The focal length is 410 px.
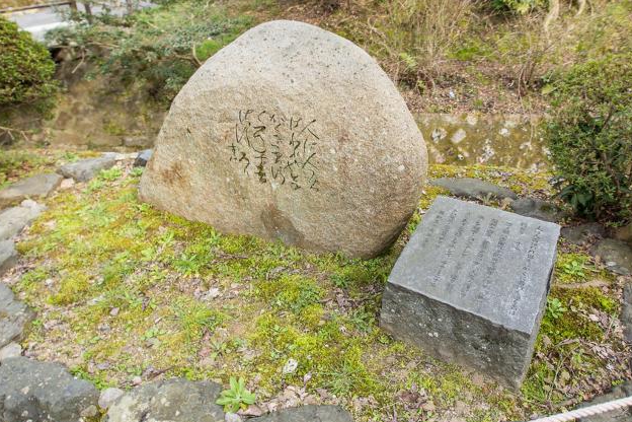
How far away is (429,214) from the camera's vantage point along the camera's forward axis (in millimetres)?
3161

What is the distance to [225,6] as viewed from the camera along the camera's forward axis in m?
10.1

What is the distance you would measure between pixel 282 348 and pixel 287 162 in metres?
1.45

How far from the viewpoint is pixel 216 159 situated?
144 inches

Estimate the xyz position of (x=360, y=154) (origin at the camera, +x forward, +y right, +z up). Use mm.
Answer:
(3079, 330, 421)

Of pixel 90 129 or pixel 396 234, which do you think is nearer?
pixel 396 234

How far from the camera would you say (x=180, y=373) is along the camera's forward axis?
276 cm

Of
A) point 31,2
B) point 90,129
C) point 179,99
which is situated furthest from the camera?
point 31,2

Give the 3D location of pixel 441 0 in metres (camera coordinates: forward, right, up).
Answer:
(6.63, 2.02, 3.39)

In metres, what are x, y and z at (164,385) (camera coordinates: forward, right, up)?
(2.62, -0.97, -1.12)

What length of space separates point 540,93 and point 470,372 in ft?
18.3

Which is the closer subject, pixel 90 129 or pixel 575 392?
pixel 575 392

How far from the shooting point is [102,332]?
3110 millimetres

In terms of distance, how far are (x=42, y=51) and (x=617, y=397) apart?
709 cm

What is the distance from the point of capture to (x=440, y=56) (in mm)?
6831

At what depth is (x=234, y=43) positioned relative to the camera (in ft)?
11.6

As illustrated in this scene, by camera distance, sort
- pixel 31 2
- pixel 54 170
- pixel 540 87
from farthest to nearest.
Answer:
pixel 31 2 → pixel 540 87 → pixel 54 170

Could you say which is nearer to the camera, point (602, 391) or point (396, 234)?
point (602, 391)

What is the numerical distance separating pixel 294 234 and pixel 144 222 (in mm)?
1593

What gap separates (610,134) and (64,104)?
9099 millimetres

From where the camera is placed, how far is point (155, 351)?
9.60ft

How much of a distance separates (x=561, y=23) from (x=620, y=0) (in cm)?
155

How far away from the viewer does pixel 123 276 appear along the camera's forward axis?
355 cm
